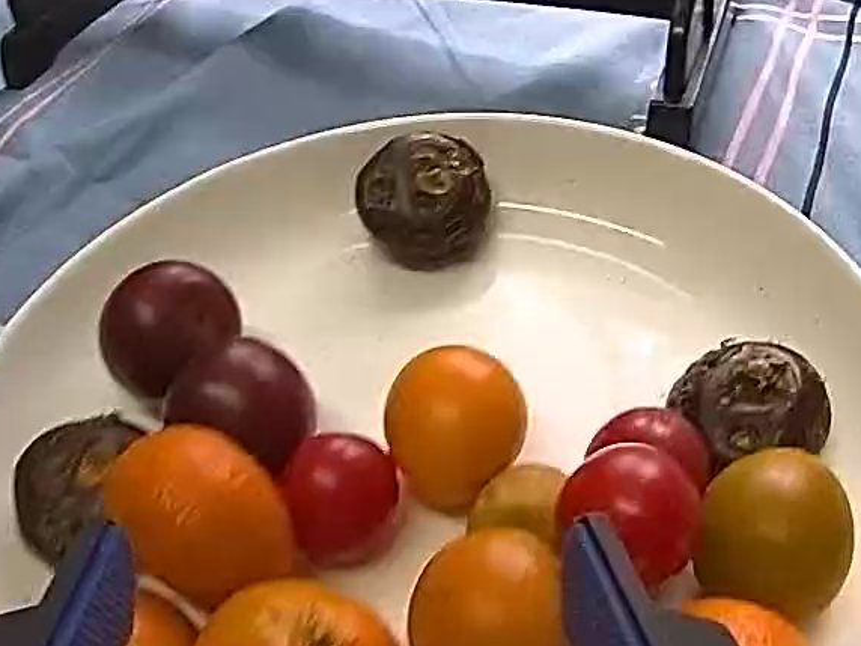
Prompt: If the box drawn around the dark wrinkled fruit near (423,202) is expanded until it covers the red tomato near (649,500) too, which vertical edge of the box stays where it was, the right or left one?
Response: Left

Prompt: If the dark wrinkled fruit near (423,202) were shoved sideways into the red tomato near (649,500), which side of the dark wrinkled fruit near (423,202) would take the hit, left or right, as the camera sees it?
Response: Right

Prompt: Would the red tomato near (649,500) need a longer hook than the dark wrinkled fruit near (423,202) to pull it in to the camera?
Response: No

